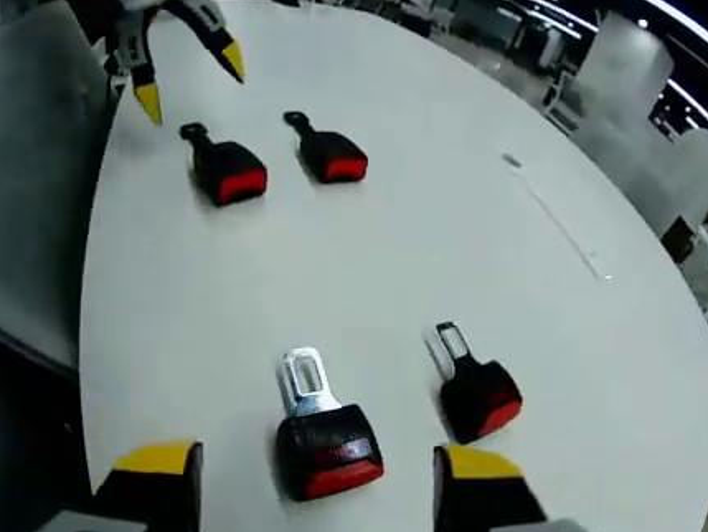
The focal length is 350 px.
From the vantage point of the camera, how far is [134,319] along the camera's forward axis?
19.2 centimetres

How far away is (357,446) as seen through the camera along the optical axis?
0.535 feet

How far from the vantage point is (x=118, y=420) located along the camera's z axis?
0.15 m

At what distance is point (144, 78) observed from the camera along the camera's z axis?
259mm

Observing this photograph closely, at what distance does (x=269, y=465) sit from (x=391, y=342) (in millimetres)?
118

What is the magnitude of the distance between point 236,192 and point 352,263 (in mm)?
113

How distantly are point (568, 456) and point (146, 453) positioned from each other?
0.30 meters

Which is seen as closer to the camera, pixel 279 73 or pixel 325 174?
pixel 325 174

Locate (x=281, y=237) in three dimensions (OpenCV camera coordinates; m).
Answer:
(-0.058, -0.024, 0.275)

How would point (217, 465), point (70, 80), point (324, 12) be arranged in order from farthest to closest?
point (324, 12)
point (70, 80)
point (217, 465)

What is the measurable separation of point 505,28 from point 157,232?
195.42 inches

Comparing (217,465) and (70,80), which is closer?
(217,465)

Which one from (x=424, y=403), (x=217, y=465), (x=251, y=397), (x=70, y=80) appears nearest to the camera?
(x=217, y=465)

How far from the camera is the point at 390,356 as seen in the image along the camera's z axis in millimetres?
234

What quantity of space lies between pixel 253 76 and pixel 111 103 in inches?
9.10

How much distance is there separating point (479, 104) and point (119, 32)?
29.72 inches

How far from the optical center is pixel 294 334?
0.22 metres

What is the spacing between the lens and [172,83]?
43.0 cm

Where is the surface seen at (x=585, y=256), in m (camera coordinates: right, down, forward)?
(0.340, -0.021, 0.430)

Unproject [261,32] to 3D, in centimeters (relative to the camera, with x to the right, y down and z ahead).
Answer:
(-21.1, -61.8, 74.4)

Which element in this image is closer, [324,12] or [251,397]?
[251,397]

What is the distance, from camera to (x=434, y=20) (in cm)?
385.7

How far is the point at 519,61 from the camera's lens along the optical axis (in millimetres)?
3585
